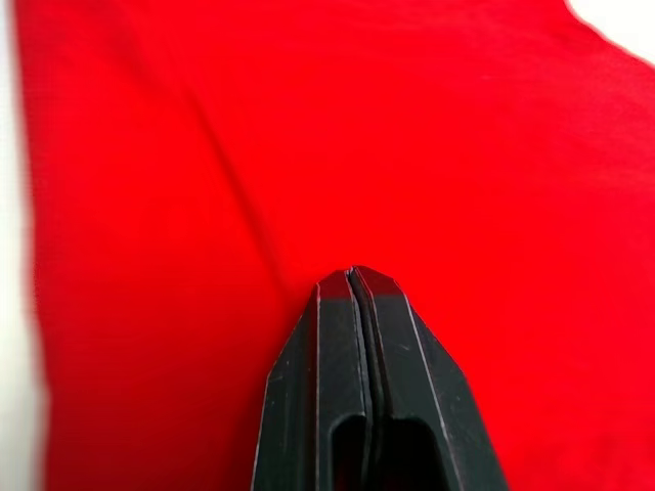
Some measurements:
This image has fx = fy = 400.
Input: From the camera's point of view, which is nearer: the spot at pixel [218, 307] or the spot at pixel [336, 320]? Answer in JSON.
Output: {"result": "spot at pixel [336, 320]"}
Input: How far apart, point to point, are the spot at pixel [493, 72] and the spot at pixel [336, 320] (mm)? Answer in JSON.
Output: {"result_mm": 145}
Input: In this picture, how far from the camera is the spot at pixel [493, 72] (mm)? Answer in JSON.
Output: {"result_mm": 164}
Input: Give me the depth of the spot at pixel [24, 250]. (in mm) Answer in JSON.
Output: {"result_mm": 93}
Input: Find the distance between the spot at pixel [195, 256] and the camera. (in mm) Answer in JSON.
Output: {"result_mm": 96}
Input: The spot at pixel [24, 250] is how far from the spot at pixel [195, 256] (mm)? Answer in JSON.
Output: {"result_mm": 40}
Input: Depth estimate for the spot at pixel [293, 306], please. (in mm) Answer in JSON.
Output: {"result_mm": 93}
